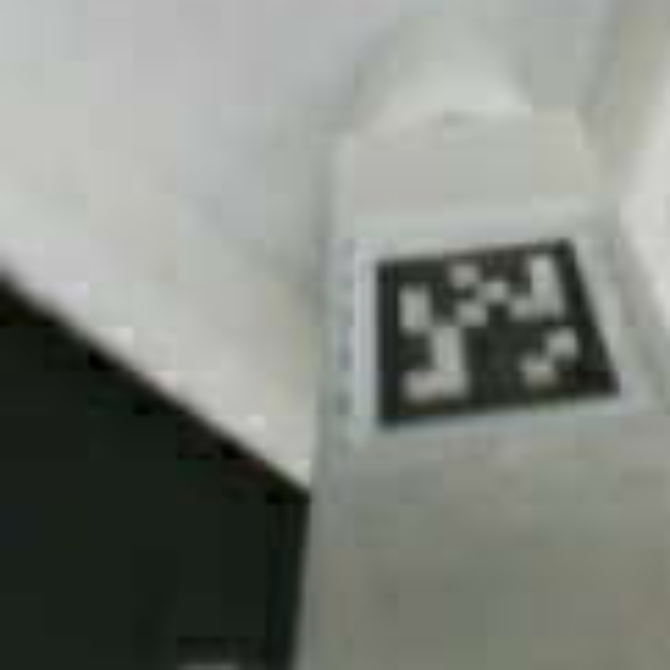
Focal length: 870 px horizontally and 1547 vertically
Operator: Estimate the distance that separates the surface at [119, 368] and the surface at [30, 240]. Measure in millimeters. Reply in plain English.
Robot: The Euclidean distance from the surface at [119, 368] to the surface at [30, 240] measures 31 mm.
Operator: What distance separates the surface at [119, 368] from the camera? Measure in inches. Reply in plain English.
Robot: The distance between the lens and the surface at [119, 368] is 6.0 in.
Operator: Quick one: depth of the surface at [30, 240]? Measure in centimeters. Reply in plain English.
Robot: The distance between the lens and the surface at [30, 240] is 12.4 cm.
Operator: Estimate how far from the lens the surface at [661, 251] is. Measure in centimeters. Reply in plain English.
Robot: The surface at [661, 251] appears at a camera distance of 11.9 cm.
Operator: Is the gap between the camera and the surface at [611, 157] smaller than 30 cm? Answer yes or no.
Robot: yes
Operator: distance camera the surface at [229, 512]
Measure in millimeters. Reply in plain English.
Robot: From the lens, the surface at [229, 512] is about 159 mm away.
